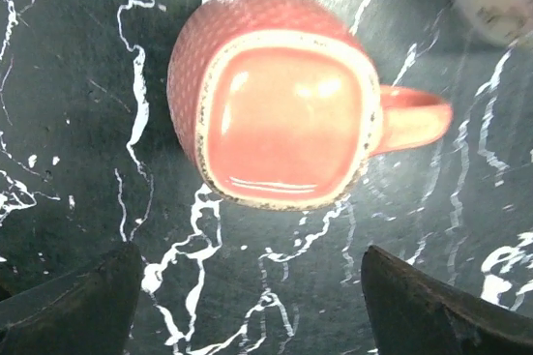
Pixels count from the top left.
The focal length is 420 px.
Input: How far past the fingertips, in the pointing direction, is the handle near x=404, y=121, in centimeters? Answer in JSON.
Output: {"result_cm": 3.7}
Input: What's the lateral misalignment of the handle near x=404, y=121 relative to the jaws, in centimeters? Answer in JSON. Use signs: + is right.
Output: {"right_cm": 5.6}
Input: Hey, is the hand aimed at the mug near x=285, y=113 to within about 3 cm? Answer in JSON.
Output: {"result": false}
